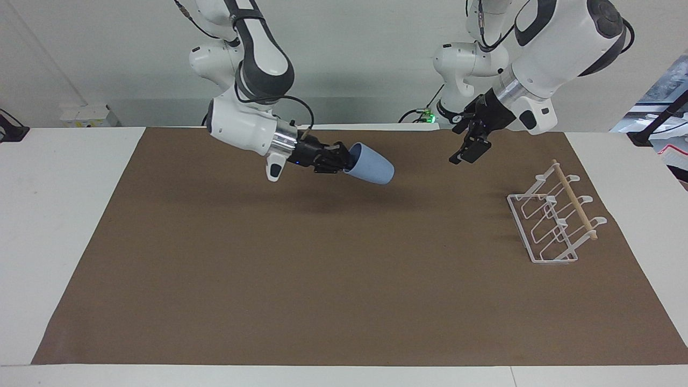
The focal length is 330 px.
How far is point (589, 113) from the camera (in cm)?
204.2
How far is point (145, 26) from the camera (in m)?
1.525
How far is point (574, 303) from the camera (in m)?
0.878
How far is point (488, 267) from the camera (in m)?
0.927
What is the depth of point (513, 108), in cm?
56.7
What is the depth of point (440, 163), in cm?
115.5
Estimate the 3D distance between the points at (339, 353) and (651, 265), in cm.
92.8
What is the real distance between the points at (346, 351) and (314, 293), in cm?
16.7
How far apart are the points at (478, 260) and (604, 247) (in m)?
0.392
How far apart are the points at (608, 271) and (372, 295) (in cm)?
67.8
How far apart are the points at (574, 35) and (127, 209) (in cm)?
116.9
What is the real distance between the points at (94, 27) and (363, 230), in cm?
157.3
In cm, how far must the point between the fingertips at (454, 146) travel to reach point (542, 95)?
22.5
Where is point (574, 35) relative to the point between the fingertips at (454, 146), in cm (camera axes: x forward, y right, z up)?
-28.3, 7.2, 11.5
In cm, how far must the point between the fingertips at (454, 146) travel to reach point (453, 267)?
37.1
